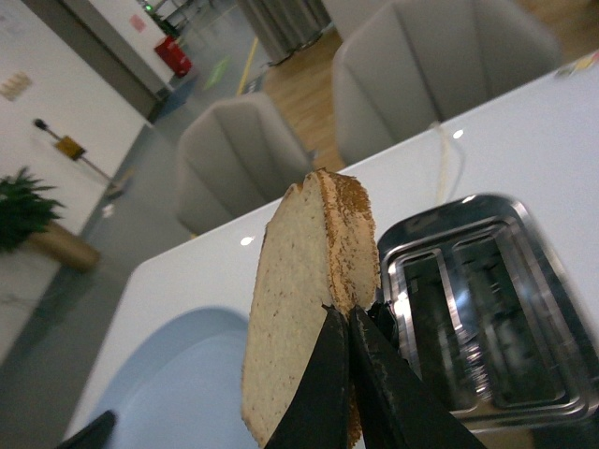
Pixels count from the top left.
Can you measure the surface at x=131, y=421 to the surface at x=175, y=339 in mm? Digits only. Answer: 71
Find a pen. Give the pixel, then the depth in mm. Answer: not in this picture
